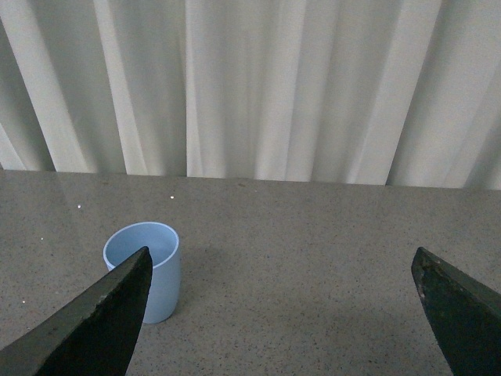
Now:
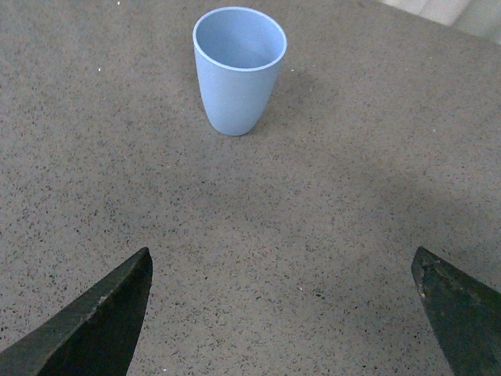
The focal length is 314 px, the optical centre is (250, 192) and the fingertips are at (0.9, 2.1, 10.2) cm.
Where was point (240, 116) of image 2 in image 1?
[160, 303]
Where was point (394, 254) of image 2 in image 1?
out of view
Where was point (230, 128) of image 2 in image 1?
[154, 317]
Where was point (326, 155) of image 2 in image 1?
[244, 311]
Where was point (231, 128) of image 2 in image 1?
[154, 316]
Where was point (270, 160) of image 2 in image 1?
[196, 333]
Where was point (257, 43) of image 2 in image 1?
[160, 242]
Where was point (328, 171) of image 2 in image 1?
[250, 325]
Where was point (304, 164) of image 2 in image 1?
[227, 326]
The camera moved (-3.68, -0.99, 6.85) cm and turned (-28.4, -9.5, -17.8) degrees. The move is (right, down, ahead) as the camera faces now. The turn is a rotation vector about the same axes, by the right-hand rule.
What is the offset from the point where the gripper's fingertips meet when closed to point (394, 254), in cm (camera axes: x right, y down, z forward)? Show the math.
In image 1: out of view, so can't triangulate
Depth ≈ 29.8 cm
Right of the camera = (x - centre x) × depth / focal length = (394 - 250) × 29.8 / 314 = 13.7 cm
Down from the camera = (y - centre y) × depth / focal length = (254 - 192) × 29.8 / 314 = 5.9 cm
From the fingertips = (right, down, depth) - fingertips = (13.7, 5.9, 29.8) - (0.9, 2.1, 10.2) = (12.8, 3.8, 19.6) cm
Between the fingers? no
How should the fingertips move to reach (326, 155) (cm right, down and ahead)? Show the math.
In image 1: (244, 311)
Lens distortion: small
Without the rotation = (244, 311) rotated by (28.4, 9.5, 17.8) degrees = (285, 153)
Shift in x = 285 - 326 = -41 px
Pixels from centre = 285 - 250 = 35 px
Depth = (focal length × move right - pixels from centre × move ahead) / shift = (314 × (-3.68) - 35 × 6.85) / (-41) = (-1155.52 - 239.75) / (-41) = -1395.27 / (-41) = 34.0 cm
Right of the camera = (x - centre x) × depth / focal length = (326 - 250) × 34.0 / 314 = 8.2 cm
Down from the camera = (y - centre y) × depth / focal length = (155 - 192) × 34.0 / 314 = -4.0 cm
From the fingertips = (right, down, depth) - fingertips = (8.2, -4.0, 34.0) - (0.9, 2.1, 10.2) = (7.3, -6.1, 23.8) cm
Between the fingers? no
